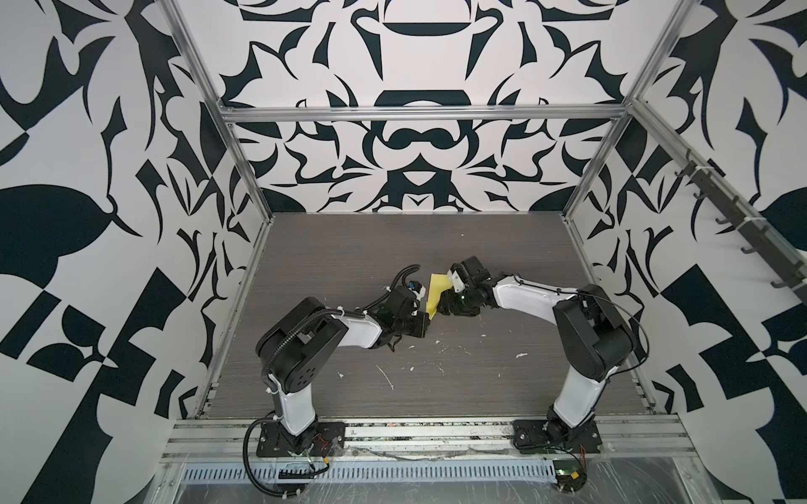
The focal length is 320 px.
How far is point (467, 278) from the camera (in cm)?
79.9
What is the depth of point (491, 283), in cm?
71.9
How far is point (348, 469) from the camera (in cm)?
72.0
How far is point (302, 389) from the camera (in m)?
0.56
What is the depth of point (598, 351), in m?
0.49
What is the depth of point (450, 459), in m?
0.73
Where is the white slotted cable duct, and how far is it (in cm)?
(337, 471), 71.7 cm
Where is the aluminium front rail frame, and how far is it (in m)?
(638, 438), 0.769 m
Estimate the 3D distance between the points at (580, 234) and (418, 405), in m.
0.90
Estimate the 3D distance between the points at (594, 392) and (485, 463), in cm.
32.6
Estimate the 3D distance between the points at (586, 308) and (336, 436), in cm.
62.1
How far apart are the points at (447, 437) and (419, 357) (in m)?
0.20
